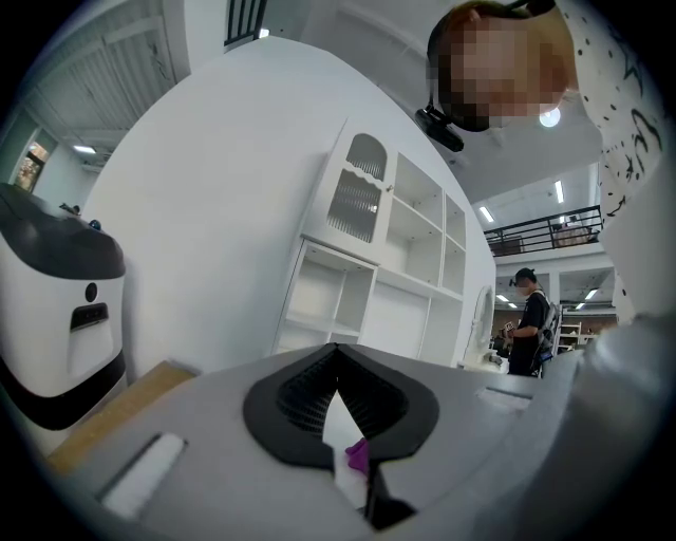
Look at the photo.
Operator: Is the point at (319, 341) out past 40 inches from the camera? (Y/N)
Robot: N
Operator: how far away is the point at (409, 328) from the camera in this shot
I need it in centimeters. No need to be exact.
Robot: It's about 94 centimeters away.
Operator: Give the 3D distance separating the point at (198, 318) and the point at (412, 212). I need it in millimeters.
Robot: Close to 1059 millimeters.
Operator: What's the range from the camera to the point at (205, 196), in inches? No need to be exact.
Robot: About 22 inches.
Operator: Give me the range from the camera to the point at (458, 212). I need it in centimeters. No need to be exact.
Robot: The depth is 94 centimeters.
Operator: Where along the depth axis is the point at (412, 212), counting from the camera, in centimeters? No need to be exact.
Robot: It's roughly 69 centimeters from the lens.
